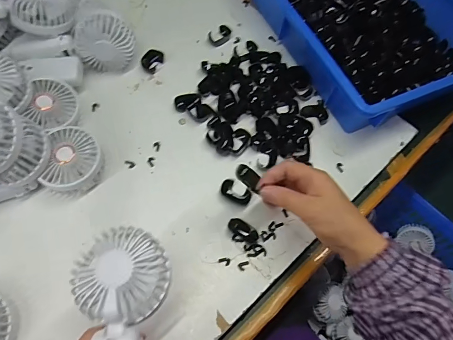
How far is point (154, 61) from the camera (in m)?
0.570
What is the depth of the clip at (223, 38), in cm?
63.9
